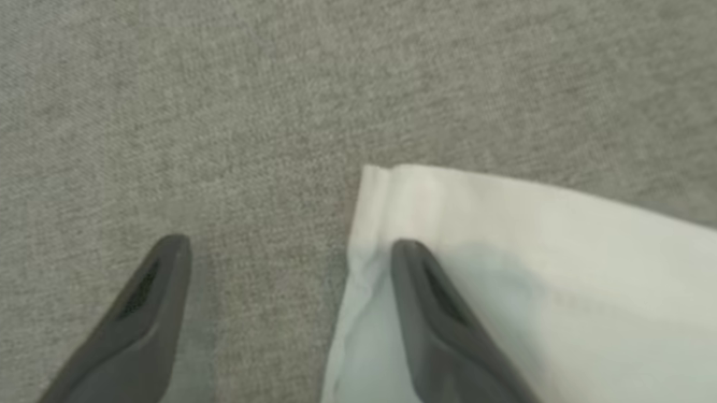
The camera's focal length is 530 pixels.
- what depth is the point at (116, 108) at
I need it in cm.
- 11.5 cm
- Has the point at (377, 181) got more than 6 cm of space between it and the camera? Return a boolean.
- True
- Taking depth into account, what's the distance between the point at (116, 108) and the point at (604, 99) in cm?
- 10.1 cm
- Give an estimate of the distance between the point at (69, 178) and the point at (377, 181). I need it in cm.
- 7.0 cm
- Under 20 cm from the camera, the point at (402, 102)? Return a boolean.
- True
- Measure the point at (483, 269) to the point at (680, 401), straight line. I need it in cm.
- 3.8 cm
